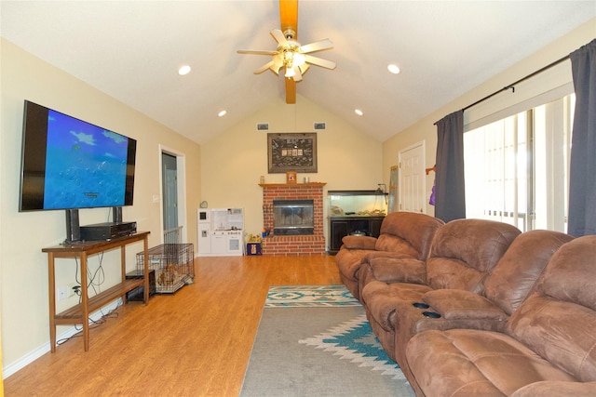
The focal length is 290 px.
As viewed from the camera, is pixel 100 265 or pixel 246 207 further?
pixel 246 207

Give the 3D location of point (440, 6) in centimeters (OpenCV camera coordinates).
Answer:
(113, -153, 234)

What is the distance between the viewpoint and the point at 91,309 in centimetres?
241

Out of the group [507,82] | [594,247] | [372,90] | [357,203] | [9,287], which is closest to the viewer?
[594,247]

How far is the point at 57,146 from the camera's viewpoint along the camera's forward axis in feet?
7.37

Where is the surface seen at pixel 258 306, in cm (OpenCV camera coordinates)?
(-43, 118, 321)

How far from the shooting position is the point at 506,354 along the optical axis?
4.35ft

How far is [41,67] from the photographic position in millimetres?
2334

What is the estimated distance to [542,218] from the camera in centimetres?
245

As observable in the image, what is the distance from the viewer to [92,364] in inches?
83.9

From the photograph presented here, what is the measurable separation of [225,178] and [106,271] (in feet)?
11.5

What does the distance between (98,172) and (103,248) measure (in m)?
0.73

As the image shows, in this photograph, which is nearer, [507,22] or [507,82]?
[507,22]

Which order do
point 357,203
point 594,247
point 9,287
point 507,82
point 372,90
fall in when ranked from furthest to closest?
point 357,203 > point 372,90 > point 507,82 > point 9,287 > point 594,247

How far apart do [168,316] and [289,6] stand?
10.6ft

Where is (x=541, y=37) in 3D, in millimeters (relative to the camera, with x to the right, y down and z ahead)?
(1812, -1199, 2186)

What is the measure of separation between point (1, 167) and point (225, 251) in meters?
4.15

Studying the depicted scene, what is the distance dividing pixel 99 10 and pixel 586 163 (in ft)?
11.5

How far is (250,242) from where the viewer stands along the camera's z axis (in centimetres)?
598

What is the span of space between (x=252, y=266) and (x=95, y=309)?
276cm

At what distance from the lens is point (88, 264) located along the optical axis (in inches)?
111

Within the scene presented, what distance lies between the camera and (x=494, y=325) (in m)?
1.64

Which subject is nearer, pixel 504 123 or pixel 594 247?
pixel 594 247
